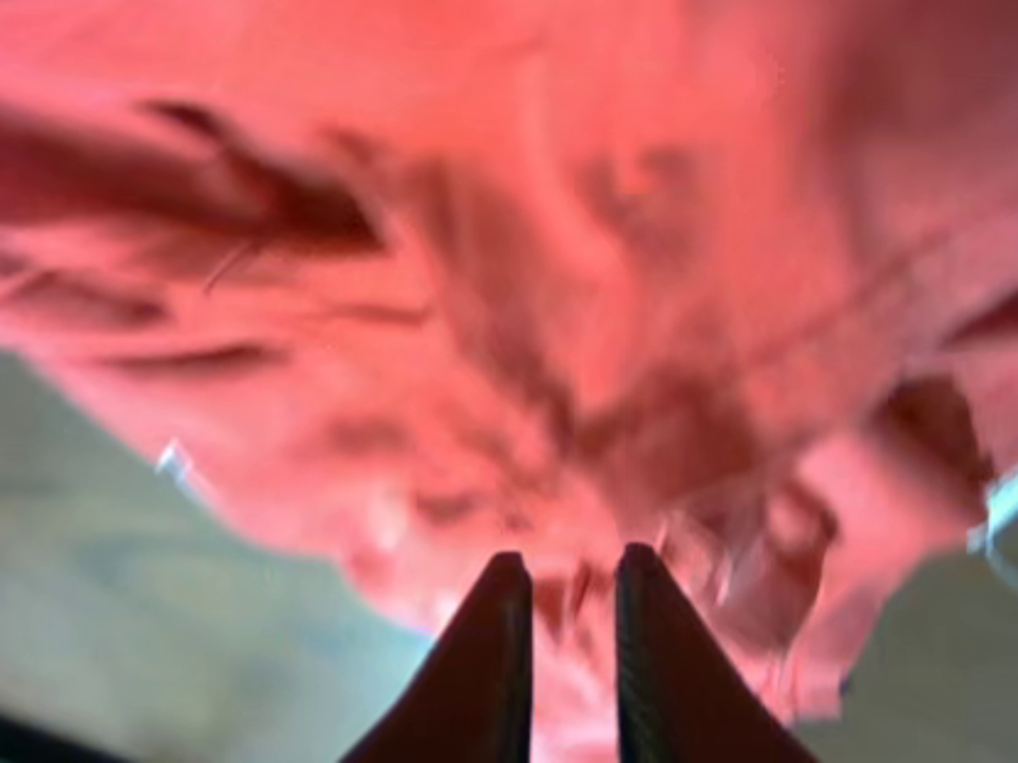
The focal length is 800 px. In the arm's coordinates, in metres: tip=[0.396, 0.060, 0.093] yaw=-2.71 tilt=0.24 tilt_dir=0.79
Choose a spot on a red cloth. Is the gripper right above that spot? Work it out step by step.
Red cloth: pixel (489, 197)
Spot straight below the gripper: (668, 260)
Error right in the image: about -0.042 m
Error up in the image: about 0.012 m
Image right, in the arm's axes = (cos(yaw), sin(yaw)) = (cos(-2.71), sin(-2.71)) = (-0.908, -0.418)
Image up, in the arm's axes = (-sin(yaw), cos(yaw)) = (0.418, -0.908)
Move = error right * image right + error up * image up = -0.042 * (-0.908, -0.418) + 0.012 * (0.418, -0.908) = (0.043, 0.007) m
Target = tip + move = (0.396, 0.060) + (0.043, 0.007) = (0.439, 0.067) m
Length of the move = sqrt(0.043^2 + 0.007^2) = 0.044 m
Lined up (within 0.02 m)? 0.044 >= 0.02, so no
